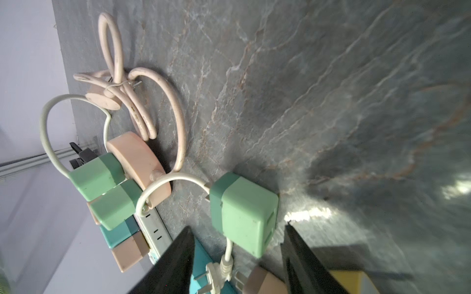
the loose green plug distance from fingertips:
0.014m
